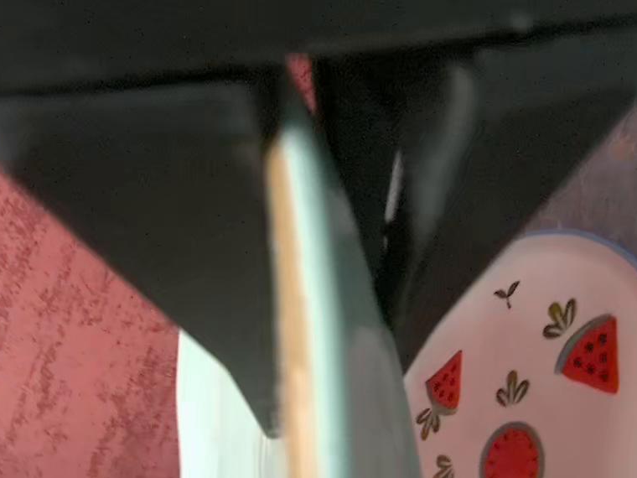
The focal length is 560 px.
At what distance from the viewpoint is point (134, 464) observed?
0.577m

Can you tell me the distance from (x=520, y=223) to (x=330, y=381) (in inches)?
0.99

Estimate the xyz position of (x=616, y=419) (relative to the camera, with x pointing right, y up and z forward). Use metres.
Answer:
(0.122, -0.069, 0.216)

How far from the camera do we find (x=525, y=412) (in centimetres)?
26.0

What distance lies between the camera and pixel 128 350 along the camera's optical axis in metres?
0.608

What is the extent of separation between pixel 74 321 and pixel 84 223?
0.598 m

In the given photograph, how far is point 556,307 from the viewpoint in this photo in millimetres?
268

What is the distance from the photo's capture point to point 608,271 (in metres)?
0.244

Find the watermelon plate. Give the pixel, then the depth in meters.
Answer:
[562, 465], 0.228 meters

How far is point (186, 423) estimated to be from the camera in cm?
15.7

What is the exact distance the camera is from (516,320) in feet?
0.948

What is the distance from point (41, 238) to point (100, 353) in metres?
0.123

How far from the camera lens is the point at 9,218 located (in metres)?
0.596

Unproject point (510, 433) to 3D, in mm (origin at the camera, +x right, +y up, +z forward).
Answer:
(94, -90, 262)

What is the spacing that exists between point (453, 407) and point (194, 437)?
203 millimetres
